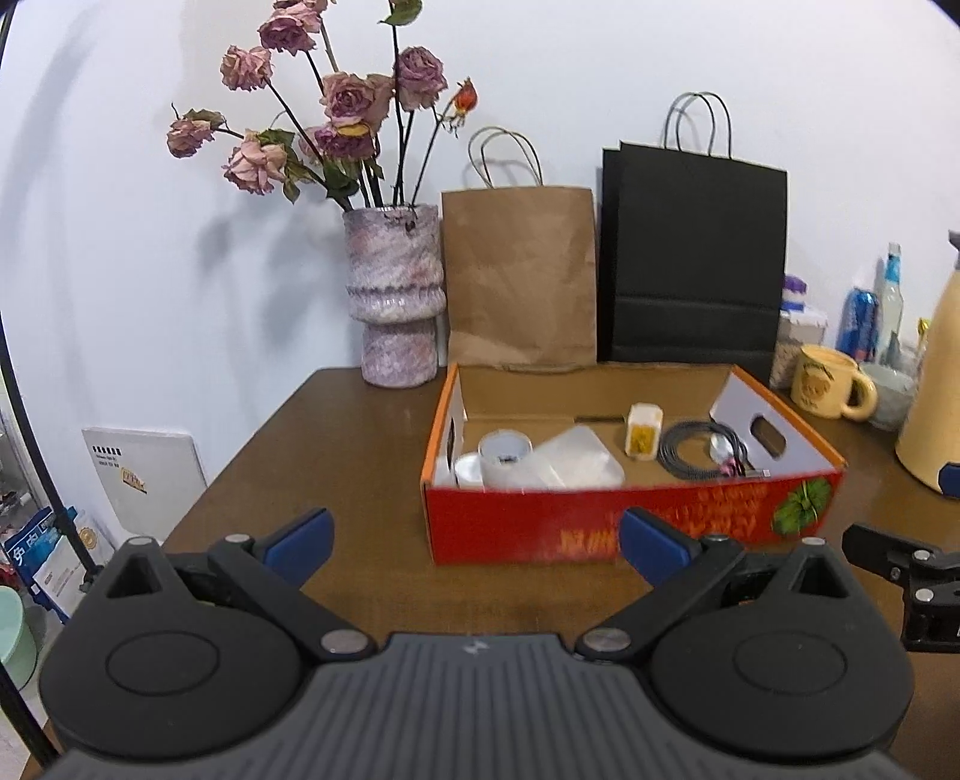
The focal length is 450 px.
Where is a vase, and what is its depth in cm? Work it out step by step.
Pixel: (398, 353)
Endpoints: (362, 357), (436, 352)
Apparent span = √((436 - 362)² + (357 - 352)²) = 74 px
True span ≈ 10.2 cm
Depth = focal length · true span / apparent span = 450 · 10.2 / 74 = 62.0 cm
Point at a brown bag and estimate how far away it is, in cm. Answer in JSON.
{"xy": [518, 248], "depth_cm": 56.4}
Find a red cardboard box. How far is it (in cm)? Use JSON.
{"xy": [474, 526], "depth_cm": 28.3}
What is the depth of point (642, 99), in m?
0.512
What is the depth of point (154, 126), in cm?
53.5
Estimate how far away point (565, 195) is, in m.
0.538
